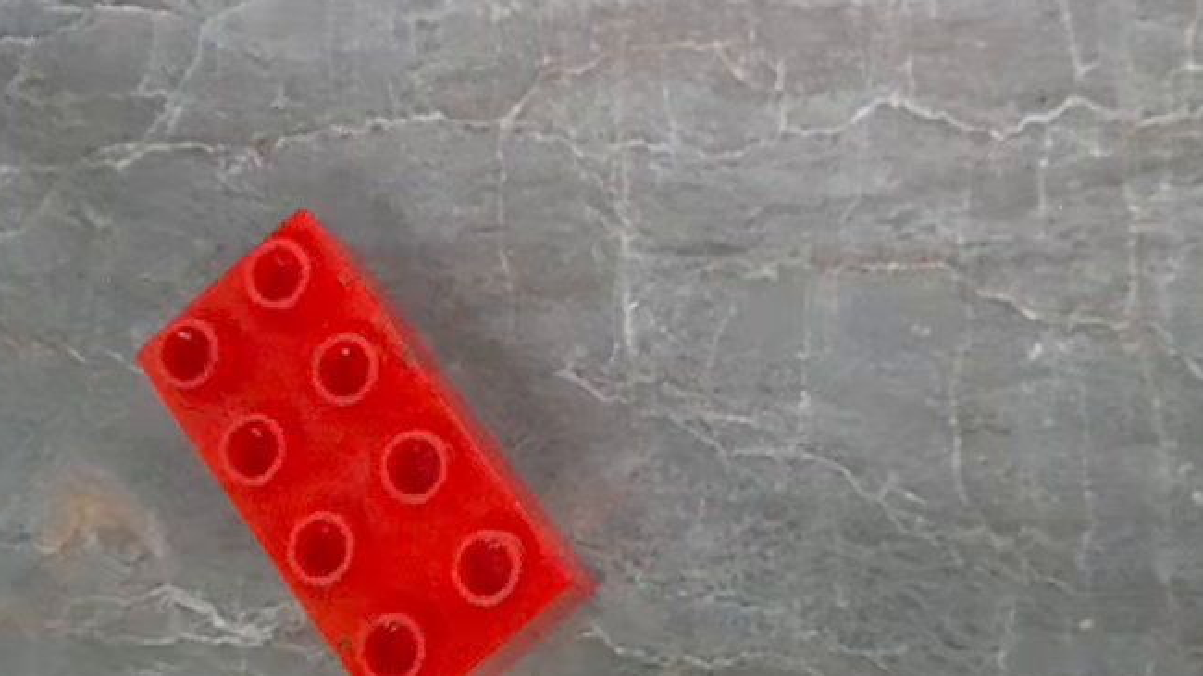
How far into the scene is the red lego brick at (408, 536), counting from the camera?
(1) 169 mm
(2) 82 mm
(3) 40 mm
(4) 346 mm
1
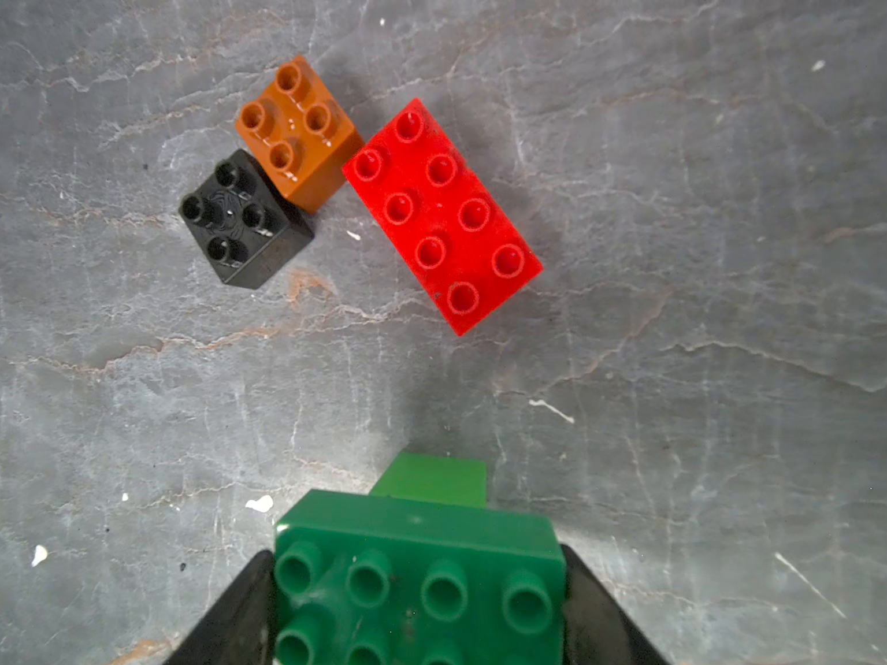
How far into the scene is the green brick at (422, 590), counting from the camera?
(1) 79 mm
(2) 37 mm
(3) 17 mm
1
